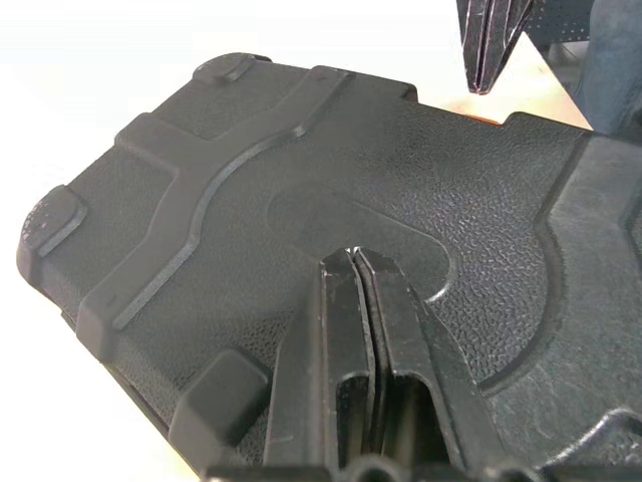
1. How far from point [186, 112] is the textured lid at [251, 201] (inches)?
About 2.6 in
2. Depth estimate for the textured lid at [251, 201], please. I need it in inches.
About 5.0 in
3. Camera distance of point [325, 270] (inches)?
About 3.5 in
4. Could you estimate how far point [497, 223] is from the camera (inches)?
About 4.1 in
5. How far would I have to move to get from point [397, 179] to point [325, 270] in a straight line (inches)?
About 1.9 in
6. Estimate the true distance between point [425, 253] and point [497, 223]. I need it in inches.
About 0.8 in
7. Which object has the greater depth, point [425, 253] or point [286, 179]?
Point [286, 179]
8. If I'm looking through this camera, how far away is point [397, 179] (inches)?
About 4.8 in
